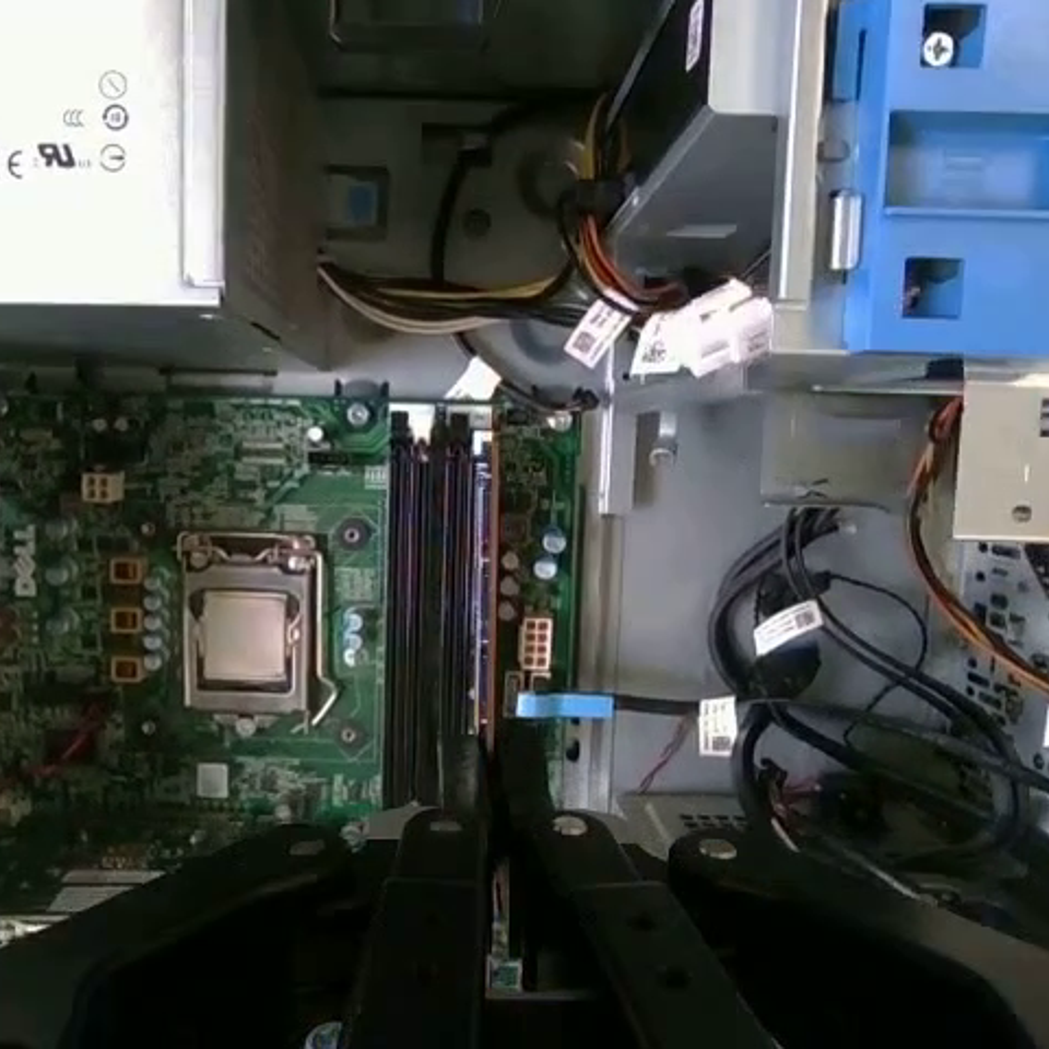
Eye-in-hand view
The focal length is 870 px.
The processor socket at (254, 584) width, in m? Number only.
0.050
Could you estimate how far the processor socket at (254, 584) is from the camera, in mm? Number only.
313
